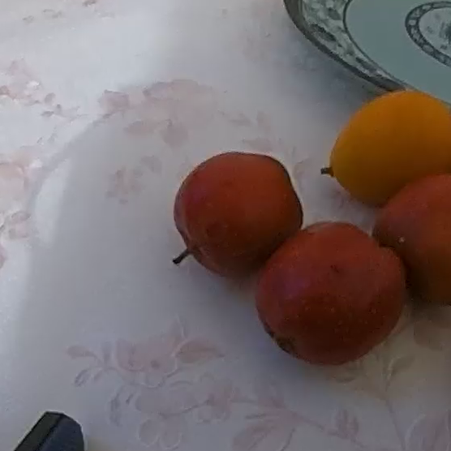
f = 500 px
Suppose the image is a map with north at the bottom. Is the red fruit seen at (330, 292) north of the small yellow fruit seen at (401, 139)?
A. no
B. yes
B
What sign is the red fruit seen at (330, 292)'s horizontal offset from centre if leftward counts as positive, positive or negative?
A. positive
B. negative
B
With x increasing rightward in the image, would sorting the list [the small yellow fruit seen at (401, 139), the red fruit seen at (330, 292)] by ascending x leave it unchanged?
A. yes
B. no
B
